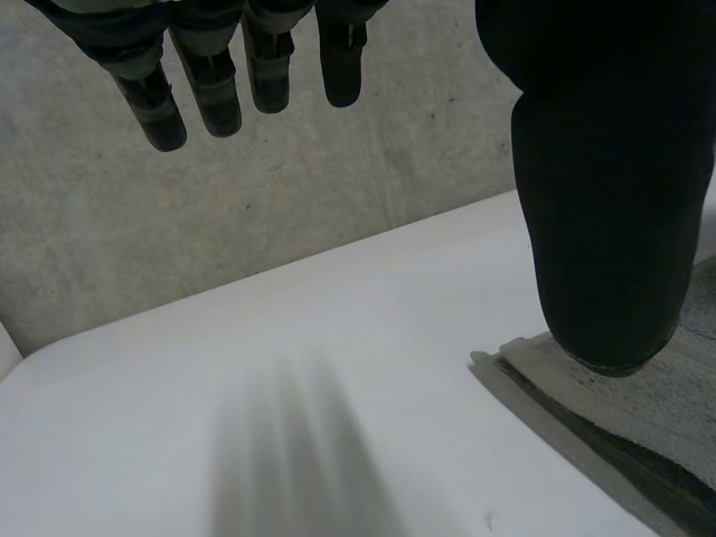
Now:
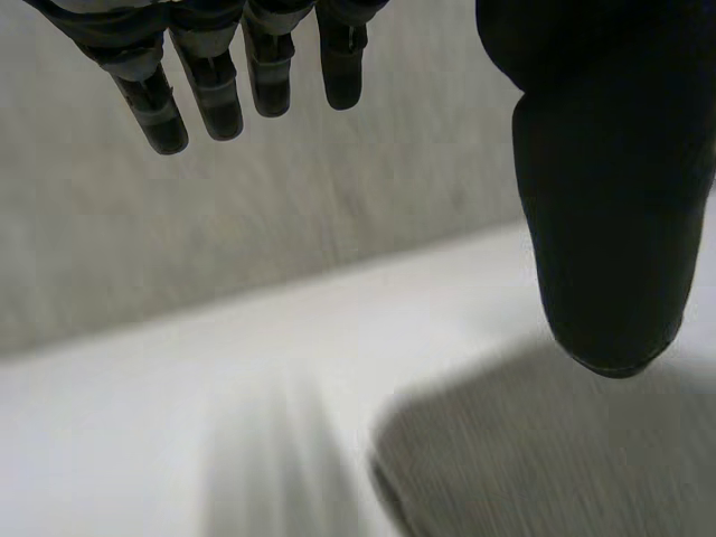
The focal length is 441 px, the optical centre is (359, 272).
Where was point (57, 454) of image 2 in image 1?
[157, 403]
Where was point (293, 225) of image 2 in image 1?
[343, 187]
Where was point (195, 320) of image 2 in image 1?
[255, 286]
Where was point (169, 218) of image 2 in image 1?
[223, 187]
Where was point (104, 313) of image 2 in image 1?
[165, 286]
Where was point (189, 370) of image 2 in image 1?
[265, 325]
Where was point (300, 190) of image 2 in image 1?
[348, 151]
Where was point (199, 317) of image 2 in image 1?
[259, 283]
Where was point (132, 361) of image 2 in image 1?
[204, 324]
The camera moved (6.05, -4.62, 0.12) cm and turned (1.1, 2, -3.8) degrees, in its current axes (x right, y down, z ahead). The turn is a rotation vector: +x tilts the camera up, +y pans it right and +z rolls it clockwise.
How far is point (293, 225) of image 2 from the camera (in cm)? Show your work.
Same point in image 1: (343, 187)
Lens distortion: small
Without the rotation = (343, 187) rotated by (-1.1, -2, 3.8) degrees = (333, 194)
Disparity in x = 333 − 293 = 40 px
Pixels from centre = 333 − 359 = -26 px
Depth = (focal length × move right − pixels from centre × move ahead) ÷ disparity = (441 × 6.05 − (-26) × 0.12) ÷ 40 = (2668.05 − (-3.12)) ÷ 40 = 2671.17 ÷ 40 = 66.8 cm
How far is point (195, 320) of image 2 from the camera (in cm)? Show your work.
Same point in image 1: (255, 286)
Lens distortion: small
Without the rotation = (255, 286) rotated by (-1.1, -2, 3.8) degrees = (238, 287)
Disparity in x = 238 − 195 = 43 px
Pixels from centre = 238 − 359 = -121 px
Depth = (focal length × move right − pixels from centre × move ahead) ÷ disparity = (441 × 6.05 − (-121) × 0.12) ÷ 43 = (2668.05 − (-14.52)) ÷ 43 = 2682.57 ÷ 43 = 62.4 cm
